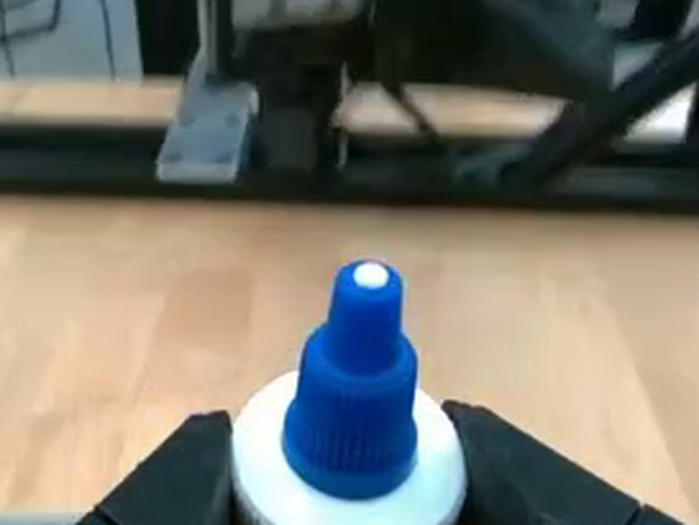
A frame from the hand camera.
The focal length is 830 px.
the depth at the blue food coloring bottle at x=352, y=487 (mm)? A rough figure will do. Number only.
84
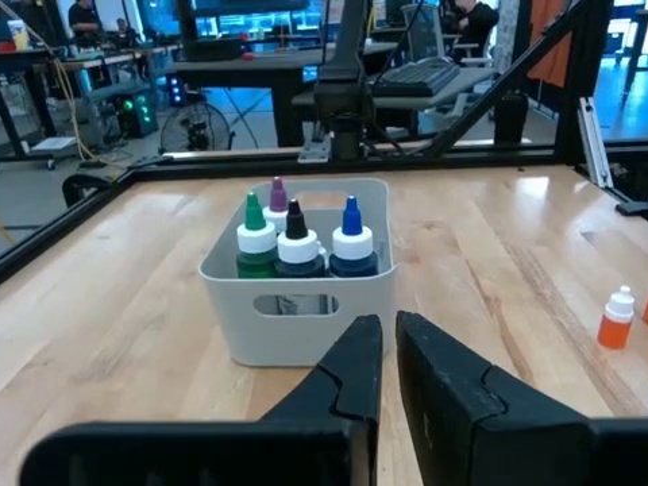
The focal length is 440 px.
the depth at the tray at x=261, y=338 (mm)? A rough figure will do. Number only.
307
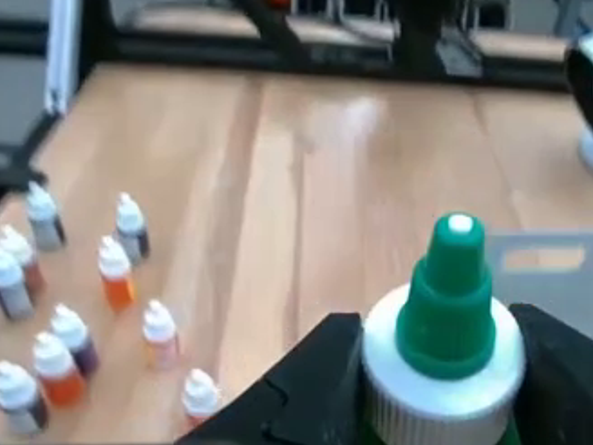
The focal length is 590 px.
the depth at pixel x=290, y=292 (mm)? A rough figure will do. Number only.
419
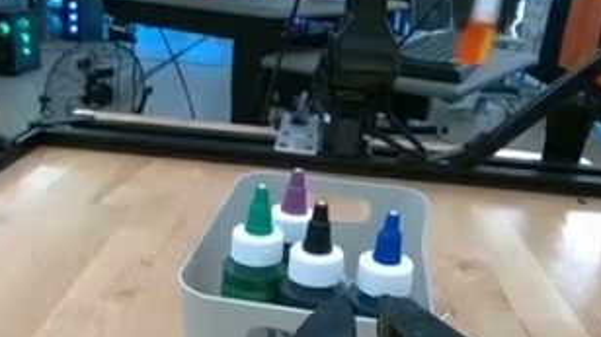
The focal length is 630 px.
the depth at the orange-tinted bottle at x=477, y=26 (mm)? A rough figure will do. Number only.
349
